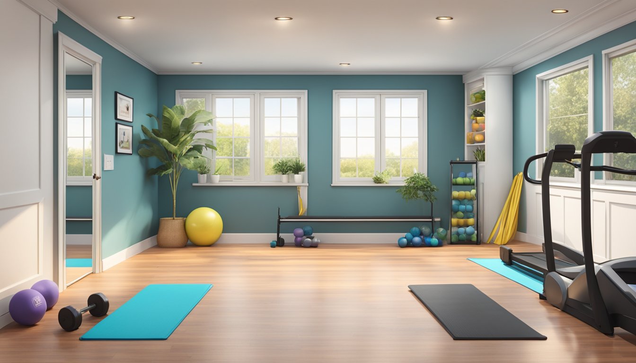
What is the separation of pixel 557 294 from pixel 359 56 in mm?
4114

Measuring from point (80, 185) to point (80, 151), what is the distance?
1.14ft

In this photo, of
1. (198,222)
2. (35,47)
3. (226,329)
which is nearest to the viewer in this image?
(226,329)

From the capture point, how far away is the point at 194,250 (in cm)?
703

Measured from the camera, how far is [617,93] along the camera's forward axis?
536cm

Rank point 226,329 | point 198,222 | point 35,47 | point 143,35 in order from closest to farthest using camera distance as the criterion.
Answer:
point 226,329
point 35,47
point 143,35
point 198,222

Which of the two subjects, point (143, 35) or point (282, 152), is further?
point (282, 152)

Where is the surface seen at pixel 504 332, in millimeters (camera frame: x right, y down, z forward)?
(1250, 1012, 3326)

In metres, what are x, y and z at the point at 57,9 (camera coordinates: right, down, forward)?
(-2.37, -1.56, 4.51)

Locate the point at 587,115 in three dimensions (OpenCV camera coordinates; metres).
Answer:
(3.26, -0.80, 6.01)

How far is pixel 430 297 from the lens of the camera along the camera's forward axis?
167 inches

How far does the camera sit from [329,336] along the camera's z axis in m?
3.31

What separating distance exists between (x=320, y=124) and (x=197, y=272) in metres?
3.43

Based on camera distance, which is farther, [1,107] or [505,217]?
[505,217]

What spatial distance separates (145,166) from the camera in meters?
7.17

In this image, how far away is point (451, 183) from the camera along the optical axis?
765 centimetres

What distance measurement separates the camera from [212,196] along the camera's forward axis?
7.89 m

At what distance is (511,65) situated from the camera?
744 centimetres

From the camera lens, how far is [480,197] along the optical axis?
25.4ft

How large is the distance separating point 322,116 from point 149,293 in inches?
172

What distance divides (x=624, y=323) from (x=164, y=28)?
5003mm

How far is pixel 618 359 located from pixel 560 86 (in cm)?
458

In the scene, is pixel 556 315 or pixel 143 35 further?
pixel 143 35
